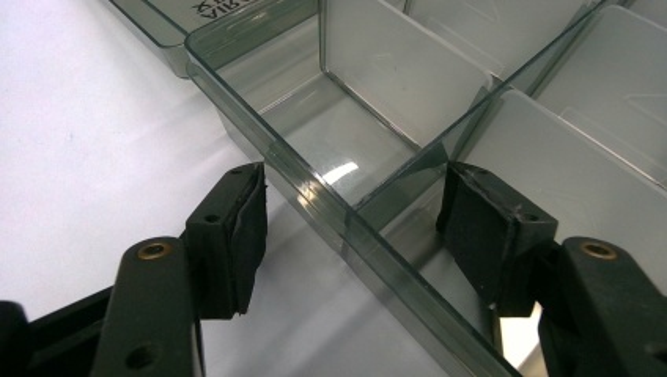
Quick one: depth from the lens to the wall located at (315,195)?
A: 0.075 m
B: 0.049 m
A

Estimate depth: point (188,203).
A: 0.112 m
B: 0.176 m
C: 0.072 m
A

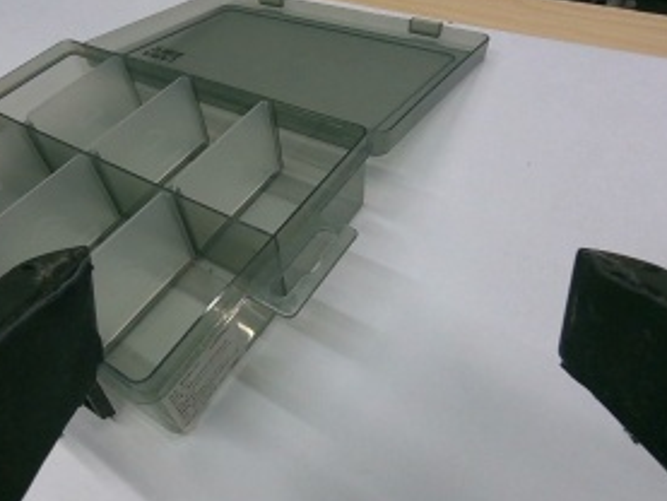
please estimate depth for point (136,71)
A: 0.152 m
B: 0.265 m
B

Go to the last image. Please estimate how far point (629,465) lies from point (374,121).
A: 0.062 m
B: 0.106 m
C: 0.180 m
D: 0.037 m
C

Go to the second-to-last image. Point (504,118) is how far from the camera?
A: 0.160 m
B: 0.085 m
B

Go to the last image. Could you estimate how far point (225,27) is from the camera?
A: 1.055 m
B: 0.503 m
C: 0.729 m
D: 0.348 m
D

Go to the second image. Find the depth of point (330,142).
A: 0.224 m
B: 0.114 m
A

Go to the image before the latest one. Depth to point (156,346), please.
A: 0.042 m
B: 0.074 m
A

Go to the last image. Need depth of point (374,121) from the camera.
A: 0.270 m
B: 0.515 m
A

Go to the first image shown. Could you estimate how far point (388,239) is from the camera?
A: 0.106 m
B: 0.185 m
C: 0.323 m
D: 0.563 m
A

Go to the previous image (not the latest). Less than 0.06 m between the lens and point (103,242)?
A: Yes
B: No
B

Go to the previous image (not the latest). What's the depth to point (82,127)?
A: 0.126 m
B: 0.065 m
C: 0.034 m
A

